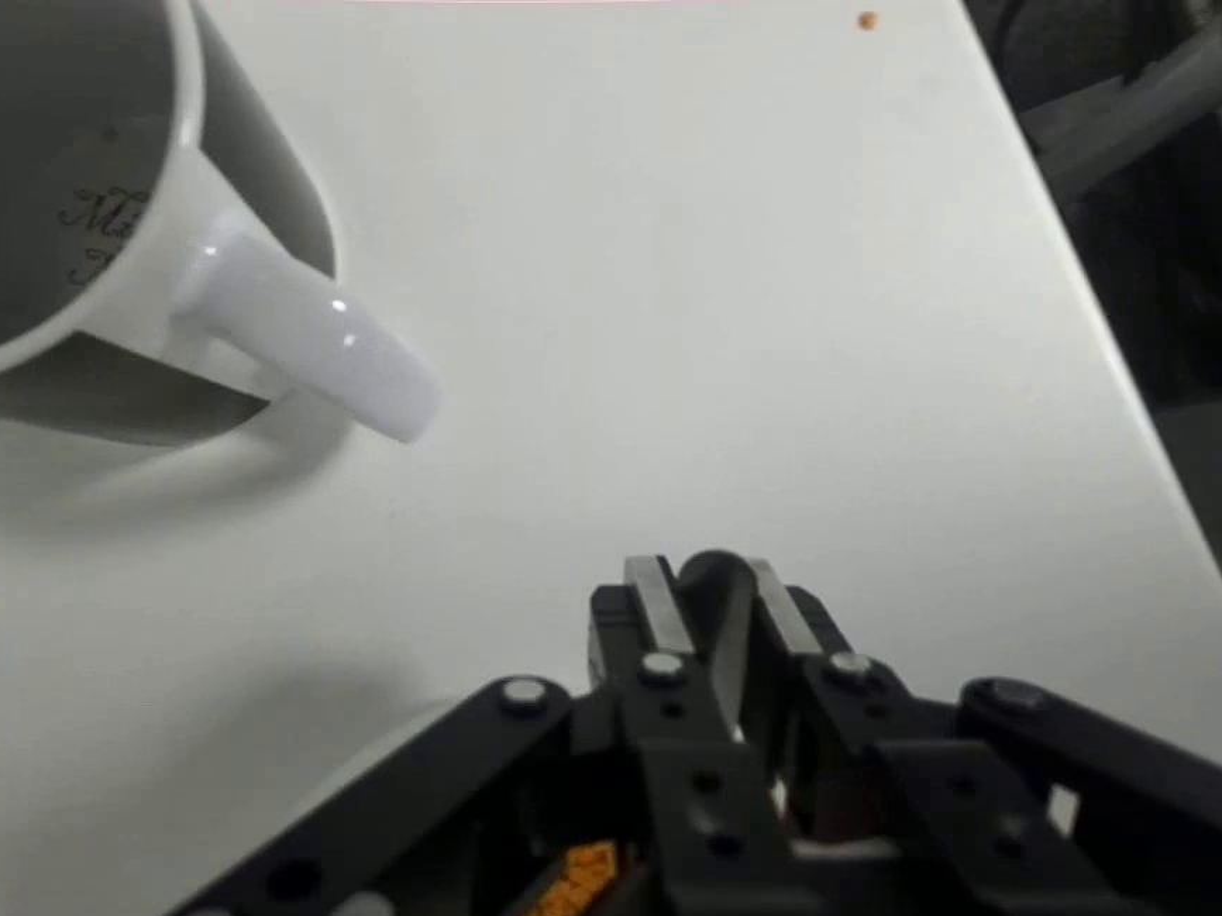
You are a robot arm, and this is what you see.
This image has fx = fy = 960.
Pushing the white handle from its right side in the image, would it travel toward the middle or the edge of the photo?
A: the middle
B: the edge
B: the edge

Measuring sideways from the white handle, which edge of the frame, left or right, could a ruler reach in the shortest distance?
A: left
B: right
A: left

